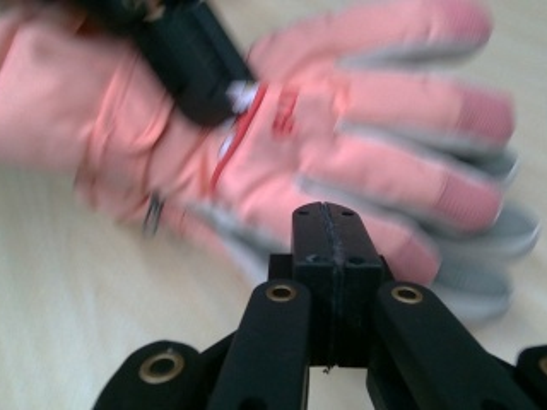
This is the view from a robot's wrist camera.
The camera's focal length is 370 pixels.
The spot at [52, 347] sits 17 cm from the camera.
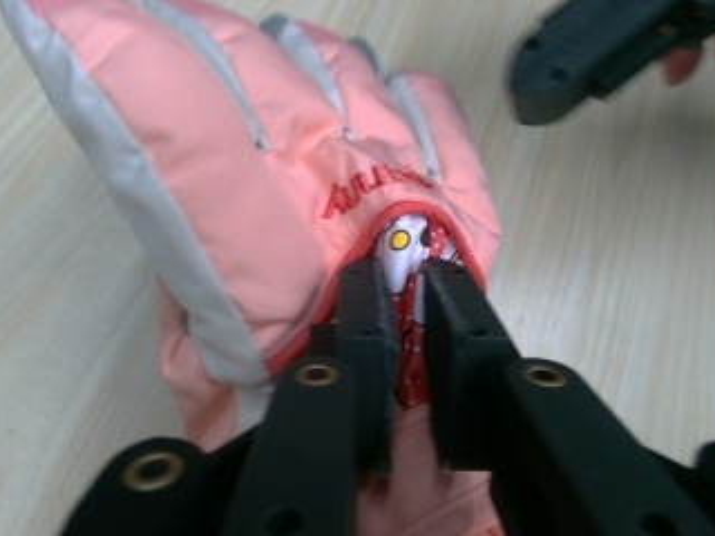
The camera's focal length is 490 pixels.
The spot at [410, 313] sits 9 cm from the camera.
